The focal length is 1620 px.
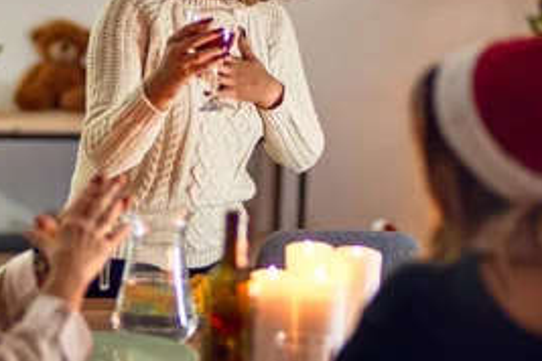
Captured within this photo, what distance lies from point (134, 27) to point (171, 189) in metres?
0.31

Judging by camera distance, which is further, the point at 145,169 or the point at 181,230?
the point at 145,169

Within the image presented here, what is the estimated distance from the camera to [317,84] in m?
5.25

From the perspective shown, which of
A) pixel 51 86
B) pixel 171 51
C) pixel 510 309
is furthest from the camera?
pixel 51 86

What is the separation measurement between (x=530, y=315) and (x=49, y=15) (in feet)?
11.2

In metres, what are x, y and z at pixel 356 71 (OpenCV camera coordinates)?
(0.27, -0.35, 5.26)

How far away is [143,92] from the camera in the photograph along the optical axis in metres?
2.84

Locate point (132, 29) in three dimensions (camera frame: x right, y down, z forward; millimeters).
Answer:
(-255, -280, 2987)

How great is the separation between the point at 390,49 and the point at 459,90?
341 centimetres

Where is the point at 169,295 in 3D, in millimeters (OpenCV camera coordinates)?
(-157, 178, 2513)

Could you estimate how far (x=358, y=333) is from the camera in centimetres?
190

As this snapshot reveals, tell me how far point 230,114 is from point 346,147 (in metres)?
2.30

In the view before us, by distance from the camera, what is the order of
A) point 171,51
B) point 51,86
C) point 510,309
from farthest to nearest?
point 51,86 → point 171,51 → point 510,309

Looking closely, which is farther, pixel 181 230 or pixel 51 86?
pixel 51 86

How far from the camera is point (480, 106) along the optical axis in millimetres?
1862

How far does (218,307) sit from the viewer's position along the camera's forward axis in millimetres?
2218

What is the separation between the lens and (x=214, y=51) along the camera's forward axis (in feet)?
9.02

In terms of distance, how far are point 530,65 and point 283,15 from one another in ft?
4.31

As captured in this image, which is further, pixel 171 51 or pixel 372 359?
pixel 171 51

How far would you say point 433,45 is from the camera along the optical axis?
5304mm

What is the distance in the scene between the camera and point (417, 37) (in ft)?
17.3

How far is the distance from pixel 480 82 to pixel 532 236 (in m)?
0.18

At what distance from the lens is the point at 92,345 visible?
2.22m
